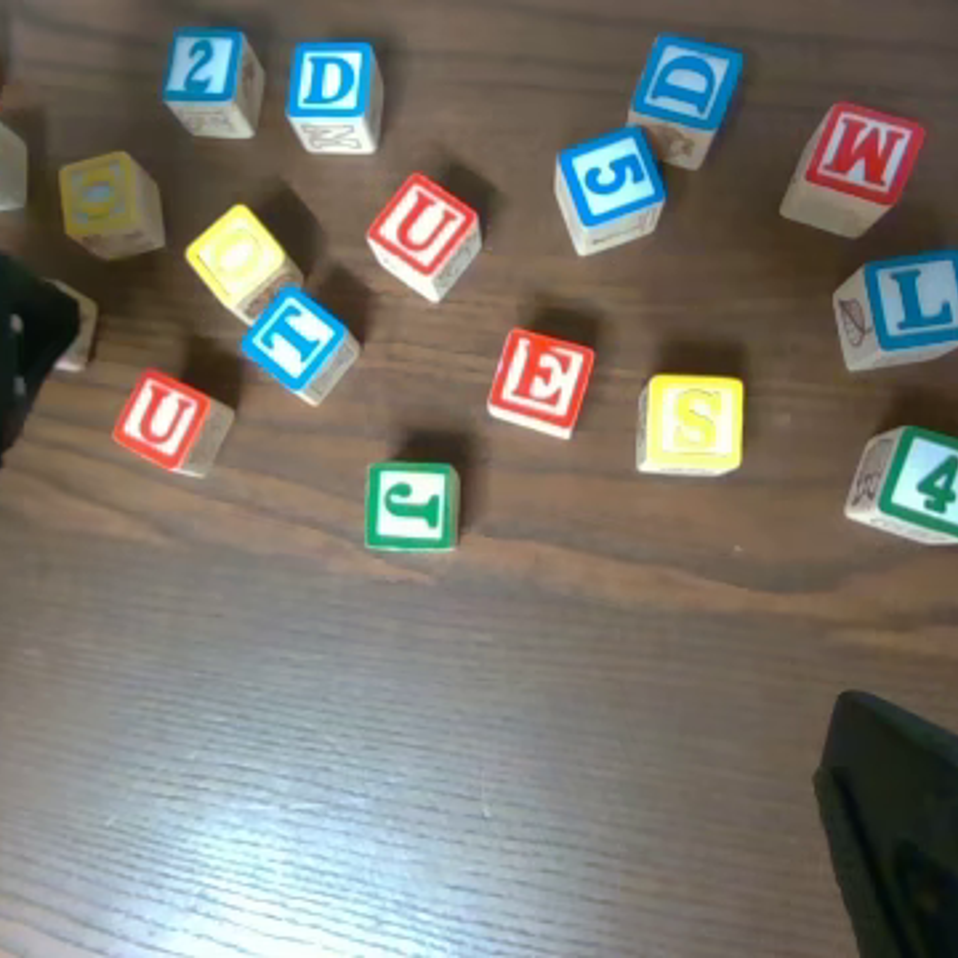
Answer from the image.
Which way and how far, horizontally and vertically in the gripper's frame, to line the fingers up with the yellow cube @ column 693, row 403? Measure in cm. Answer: 11.1 centimeters to the right; 2.6 centimeters down
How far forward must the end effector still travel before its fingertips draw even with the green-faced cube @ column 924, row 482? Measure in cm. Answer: Approx. 17.4 centimeters
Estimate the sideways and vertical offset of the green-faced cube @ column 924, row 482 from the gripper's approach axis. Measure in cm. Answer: 17.8 centimeters to the right; 4.3 centimeters down
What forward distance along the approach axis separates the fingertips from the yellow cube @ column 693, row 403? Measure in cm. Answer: Approx. 19.9 centimeters
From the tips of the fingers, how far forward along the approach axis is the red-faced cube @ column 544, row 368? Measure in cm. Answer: Approx. 21.4 centimeters
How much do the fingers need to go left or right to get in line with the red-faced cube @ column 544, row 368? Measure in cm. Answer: 6.3 centimeters to the right
